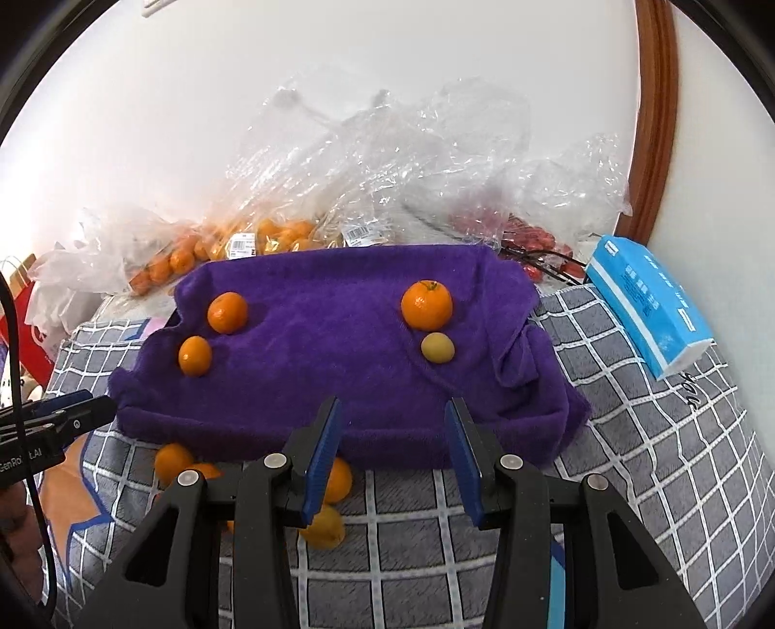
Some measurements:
Operator: How far into the scene is the orange, counting from the camera? I need it in cm. Return JSON.
Robot: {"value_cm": 23.6}
Operator: Tell me the width of the small yellow fruit in the real world. I need it in cm. Return JSON.
Robot: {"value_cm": 2.5}
Operator: Compute the norm of the vector from the orange at (426, 305) to the blue tissue pack at (649, 310). I need it in cm. Return JSON.
Robot: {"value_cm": 21.4}
Operator: Depth to the blue tissue pack, please. I need it in cm. Return JSON.
Robot: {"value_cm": 20.1}
